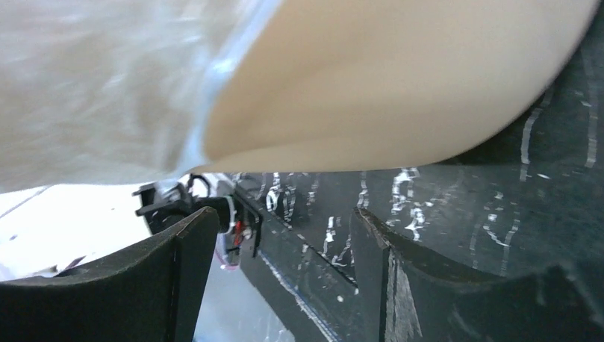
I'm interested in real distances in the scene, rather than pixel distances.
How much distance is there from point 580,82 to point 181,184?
478mm

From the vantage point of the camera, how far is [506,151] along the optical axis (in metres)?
0.189

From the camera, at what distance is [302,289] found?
373 millimetres

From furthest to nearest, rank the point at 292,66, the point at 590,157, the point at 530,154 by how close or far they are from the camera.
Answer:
1. the point at 530,154
2. the point at 590,157
3. the point at 292,66

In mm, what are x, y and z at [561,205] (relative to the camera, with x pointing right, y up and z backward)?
(133, -18, -165)

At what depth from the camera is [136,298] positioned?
75mm

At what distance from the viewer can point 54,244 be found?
1.390 ft

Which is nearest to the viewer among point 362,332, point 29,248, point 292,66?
point 292,66

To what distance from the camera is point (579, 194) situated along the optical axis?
16.0 centimetres

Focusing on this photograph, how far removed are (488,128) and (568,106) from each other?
37mm

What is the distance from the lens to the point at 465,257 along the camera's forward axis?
20.8 centimetres

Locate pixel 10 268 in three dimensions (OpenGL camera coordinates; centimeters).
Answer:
(-37.0, -12.4, -40.0)

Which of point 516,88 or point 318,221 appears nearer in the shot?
point 516,88

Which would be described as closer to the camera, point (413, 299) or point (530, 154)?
point (413, 299)

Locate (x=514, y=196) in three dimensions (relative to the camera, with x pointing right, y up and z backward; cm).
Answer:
(12.1, -1.5, -18.5)

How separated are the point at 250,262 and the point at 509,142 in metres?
0.406

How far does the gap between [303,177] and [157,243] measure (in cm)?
28.3

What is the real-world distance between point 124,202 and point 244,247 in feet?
0.630

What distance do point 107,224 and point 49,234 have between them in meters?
0.069

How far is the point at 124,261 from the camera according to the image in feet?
0.270

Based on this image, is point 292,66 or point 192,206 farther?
point 192,206

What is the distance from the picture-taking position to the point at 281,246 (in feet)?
1.374

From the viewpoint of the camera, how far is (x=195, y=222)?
12.1 centimetres
